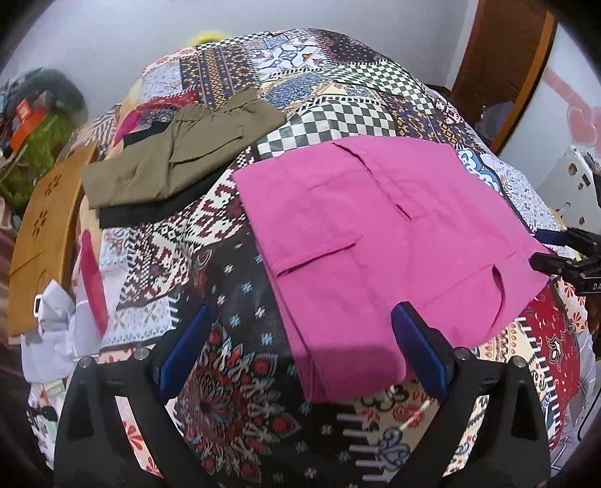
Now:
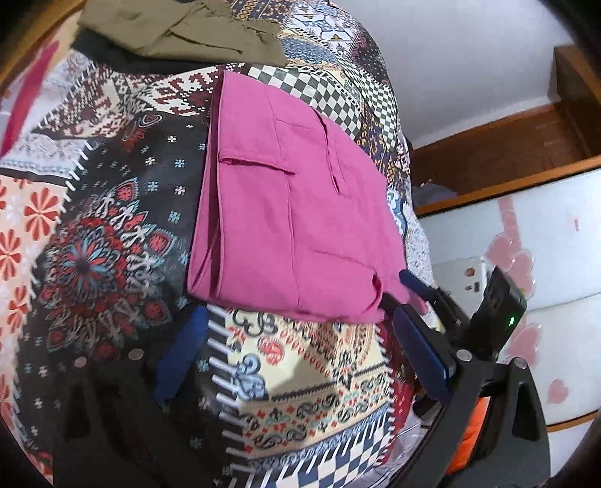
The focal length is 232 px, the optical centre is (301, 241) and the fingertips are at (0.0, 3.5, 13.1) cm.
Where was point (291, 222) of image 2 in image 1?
[374, 301]
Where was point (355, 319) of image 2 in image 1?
[487, 336]
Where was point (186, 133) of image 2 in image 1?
[238, 255]
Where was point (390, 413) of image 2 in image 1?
[552, 401]
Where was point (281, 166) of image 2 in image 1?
[336, 247]
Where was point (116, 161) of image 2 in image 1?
[200, 304]
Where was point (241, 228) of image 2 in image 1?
[325, 334]
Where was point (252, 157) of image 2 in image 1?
[303, 257]
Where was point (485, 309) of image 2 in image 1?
out of view
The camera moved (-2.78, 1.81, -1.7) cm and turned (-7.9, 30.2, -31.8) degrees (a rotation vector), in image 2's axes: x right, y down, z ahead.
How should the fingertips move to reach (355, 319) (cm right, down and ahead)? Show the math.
Match in image 1: (487, 336)
Lens distortion: too large to triangulate
Depth by eye ≈ 15.6 cm
Right of the camera ≈ 3.9 cm
Down from the camera ≈ 5.6 cm
Offset = (right, down, depth) - fingertips = (3.9, 5.6, 15.6) - (0.0, 3.5, 13.1) = (3.9, 2.1, 2.5) cm
Between the fingers? no
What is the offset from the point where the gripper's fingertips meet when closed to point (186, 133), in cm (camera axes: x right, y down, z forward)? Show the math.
Match in image 1: (238, 255)
Lens distortion: too large to triangulate
Depth by eye ≈ 12.8 cm
Right of the camera ≈ -7.7 cm
Down from the camera ≈ -7.2 cm
Offset = (right, down, depth) - fingertips = (-7.7, -7.2, 12.8) - (0.0, 3.5, 13.1) = (-7.7, -10.7, -0.3) cm
Between the fingers? no
